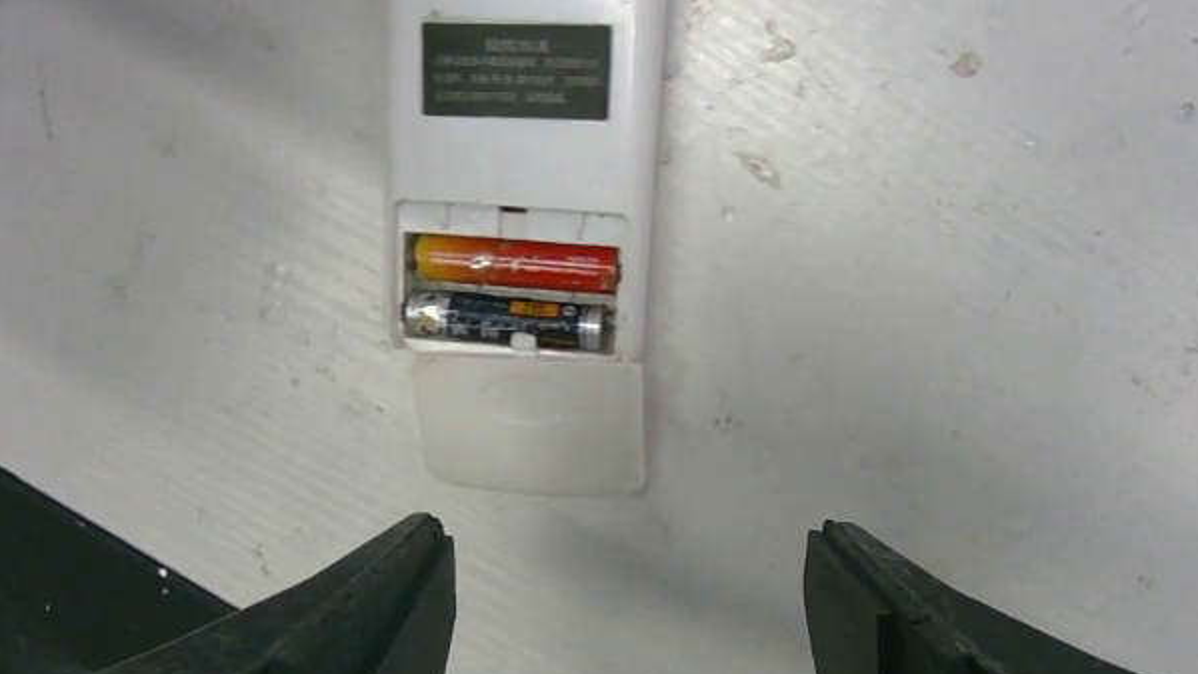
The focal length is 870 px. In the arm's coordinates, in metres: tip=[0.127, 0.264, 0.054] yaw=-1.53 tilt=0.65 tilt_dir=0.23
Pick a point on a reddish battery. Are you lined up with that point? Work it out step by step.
Reddish battery: at (531, 265)
Going straight down, the gripper lands at: (661, 459)
Error right in the image ≈ -0.026 m
Error up in the image ≈ 0.044 m
Image right, in the arm's axes = (cos(yaw), sin(yaw)) = (cos(-1.53), sin(-1.53)) = (0.041, -0.999)
Image up, in the arm's axes = (-sin(yaw), cos(yaw)) = (0.999, 0.041)
Move = error right × image right + error up × image up = -0.026 × (0.041, -0.999) + 0.044 × (0.999, 0.041) = (0.043, 0.028) m
Goal = tip + move = (0.127, 0.264) + (0.043, 0.028) = (0.170, 0.292) m
Distance to move = √(0.043² + 0.028²) = 0.051 m
Lined up (within 0.02 m)? 0.051 ≥ 0.02, so no
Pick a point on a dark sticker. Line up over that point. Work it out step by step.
Dark sticker: at (525, 71)
Going straight down, the gripper lands at: (661, 459)
Error right in the image ≈ -0.026 m
Error up in the image ≈ 0.080 m
Image right, in the arm's axes = (cos(yaw), sin(yaw)) = (cos(-1.53), sin(-1.53)) = (0.041, -0.999)
Image up, in the arm's axes = (-sin(yaw), cos(yaw)) = (0.999, 0.041)
Move = error right × image right + error up × image up = -0.026 × (0.041, -0.999) + 0.080 × (0.999, 0.041) = (0.079, 0.029) m
Goal = tip + move = (0.127, 0.264) + (0.079, 0.029) = (0.206, 0.293) m
Distance to move = √(0.079² + 0.029²) = 0.084 m
Already lined up (within 0.02 m)? 0.084 ≥ 0.02, so no
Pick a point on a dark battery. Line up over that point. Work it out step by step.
Dark battery: at (479, 319)
Going straight down, the gripper lands at: (661, 459)
Error right in the image ≈ -0.038 m
Error up in the image ≈ 0.033 m
Image right, in the arm's axes = (cos(yaw), sin(yaw)) = (cos(-1.53), sin(-1.53)) = (0.041, -0.999)
Image up, in the arm's axes = (-sin(yaw), cos(yaw)) = (0.999, 0.041)
Move = error right × image right + error up × image up = -0.038 × (0.041, -0.999) + 0.033 × (0.999, 0.041) = (0.031, 0.039) m
Goal = tip + move = (0.127, 0.264) + (0.031, 0.039) = (0.158, 0.303) m
Distance to move = √(0.031² + 0.039²) = 0.050 m
Already lined up (within 0.02 m)? 0.050 ≥ 0.02, so no
